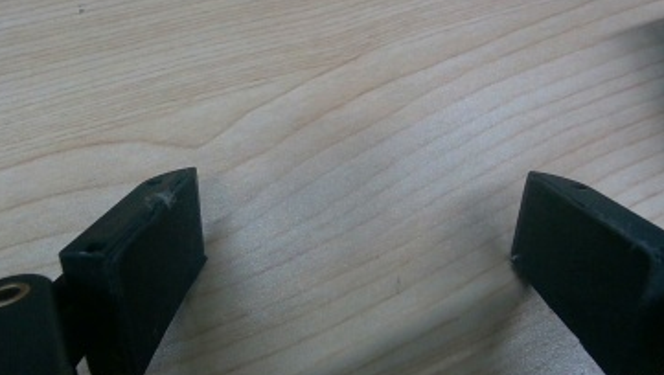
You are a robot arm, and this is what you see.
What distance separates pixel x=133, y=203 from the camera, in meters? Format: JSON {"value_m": 0.073}
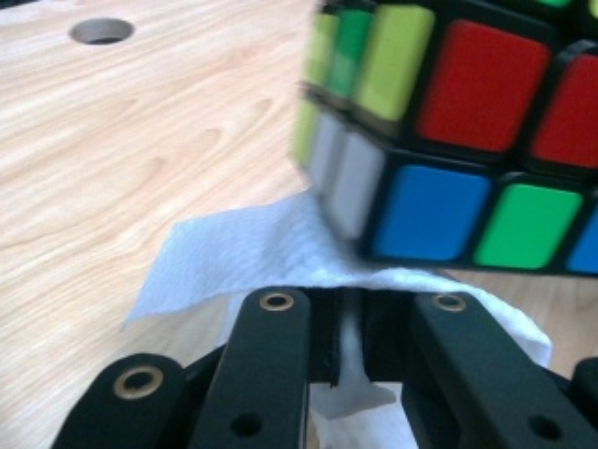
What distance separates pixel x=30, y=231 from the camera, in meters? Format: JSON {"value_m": 0.197}
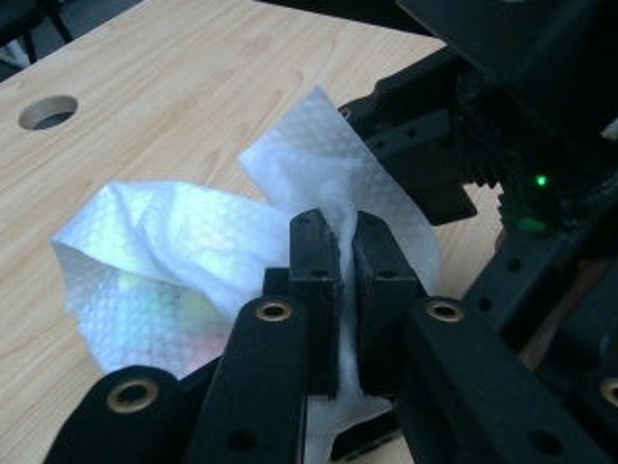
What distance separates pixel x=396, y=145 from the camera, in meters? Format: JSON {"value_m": 0.108}
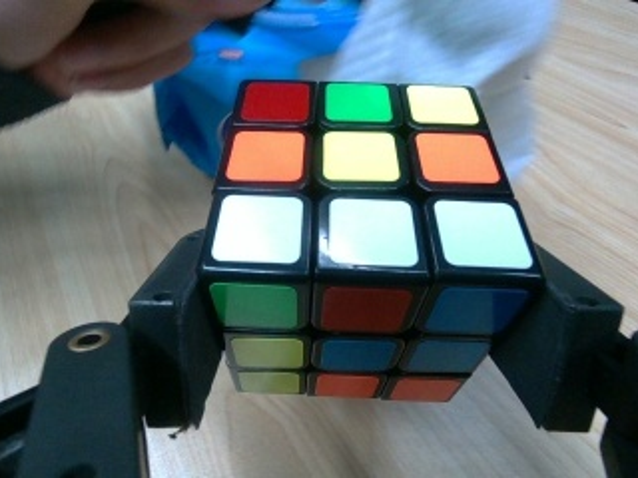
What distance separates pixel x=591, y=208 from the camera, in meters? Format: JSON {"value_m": 0.229}
